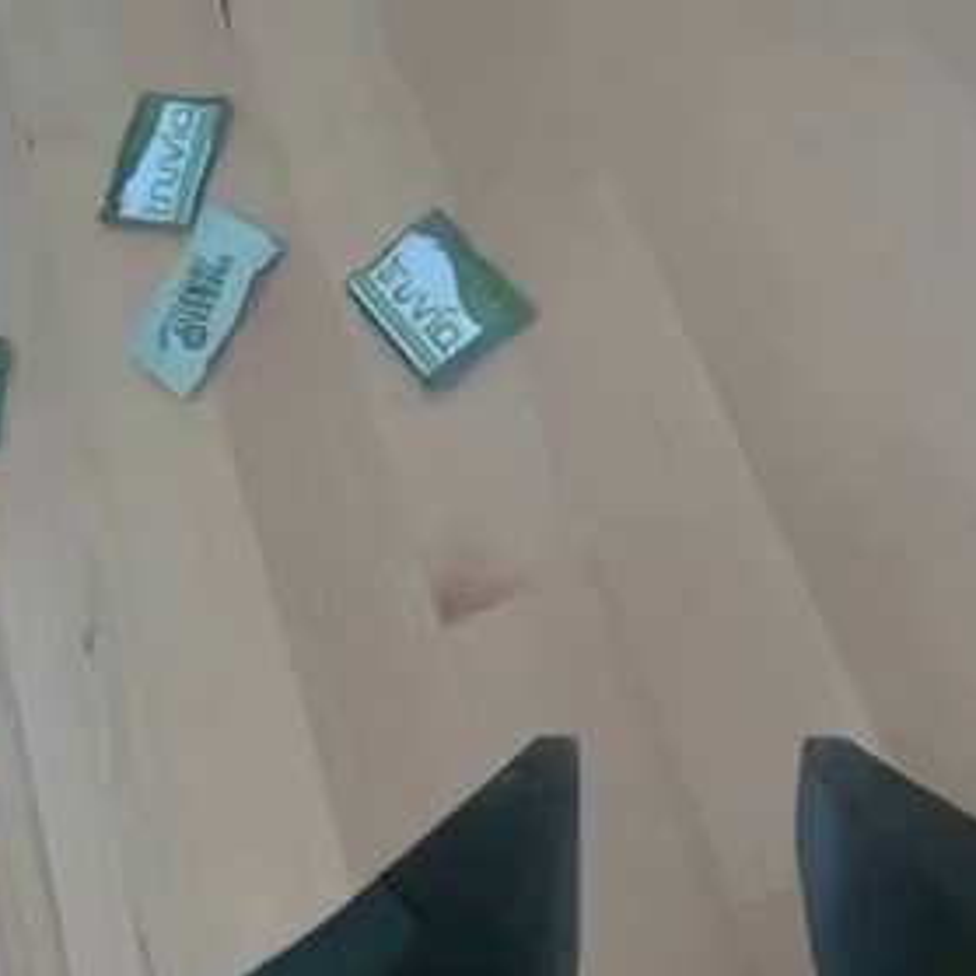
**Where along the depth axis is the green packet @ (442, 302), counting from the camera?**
About 33.9 centimetres from the camera.

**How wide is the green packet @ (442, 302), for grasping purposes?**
Looks like 3.7 centimetres.

